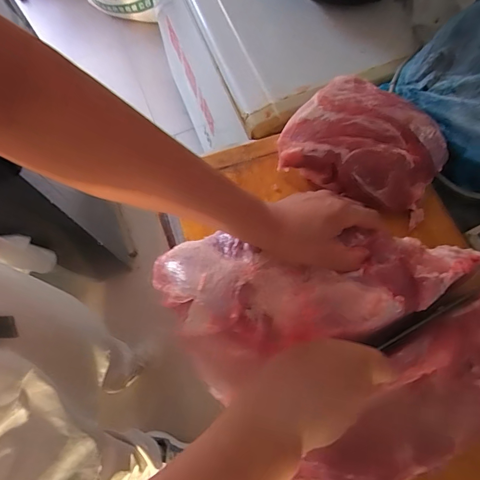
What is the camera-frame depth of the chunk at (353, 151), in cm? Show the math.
Opposite edges: (292, 115), (434, 177)
Physical size parallel to the image plane ~ 20.9 cm
Size in pixels = sqrt((434 - 292)**2 + (177 - 115)**2) = 155 px
Focal length ~ 370 px
Distance from the camera = focal length * physical size / size in pixels = 370 * 20.9 / 155 = 49.9 cm
